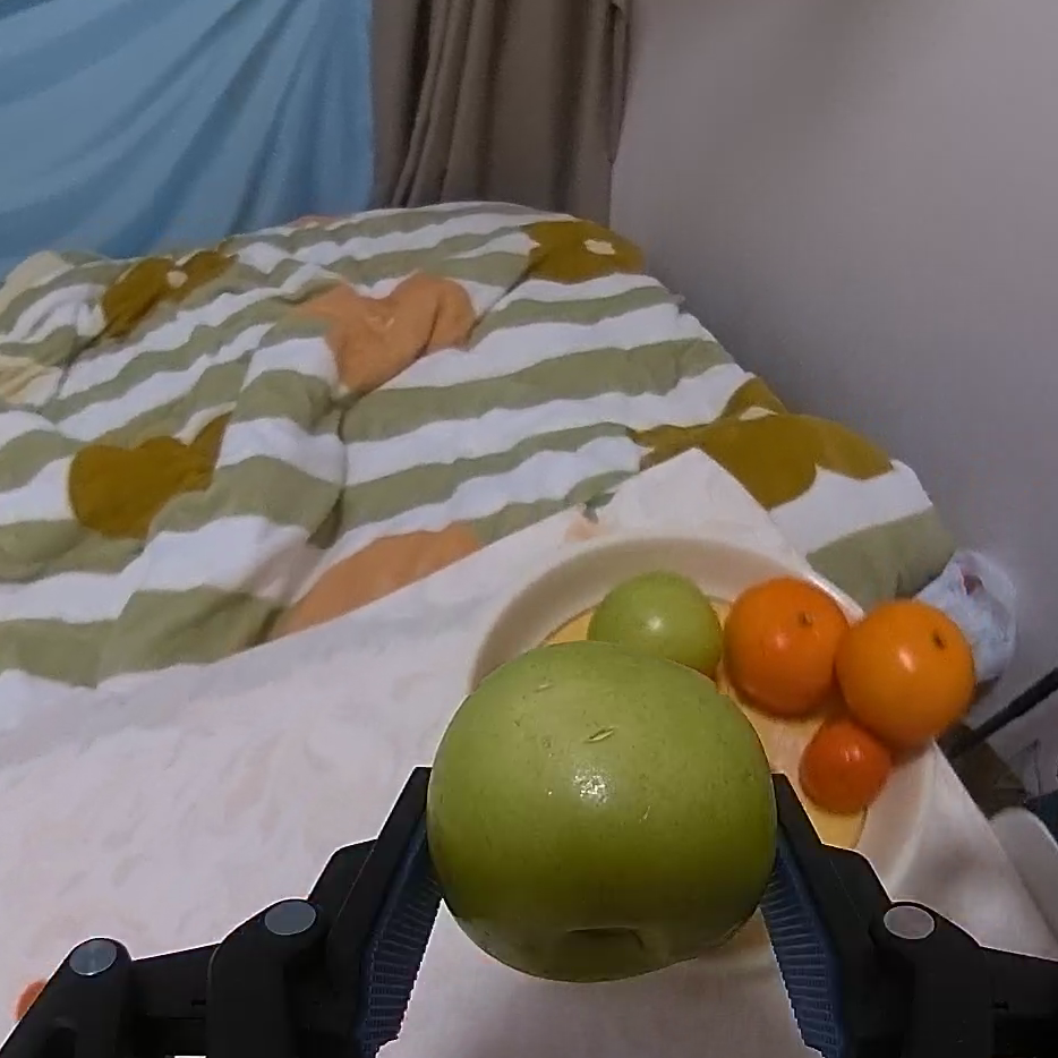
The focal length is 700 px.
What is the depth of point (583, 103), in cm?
104.0
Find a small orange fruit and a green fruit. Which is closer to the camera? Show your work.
Small orange fruit: at (786, 628), depth ≈ 28.3 cm
Green fruit: at (604, 807), depth ≈ 8.1 cm
Depths: 8.1 < 28.3
Answer: green fruit
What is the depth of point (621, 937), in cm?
8.6
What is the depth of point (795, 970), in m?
0.083
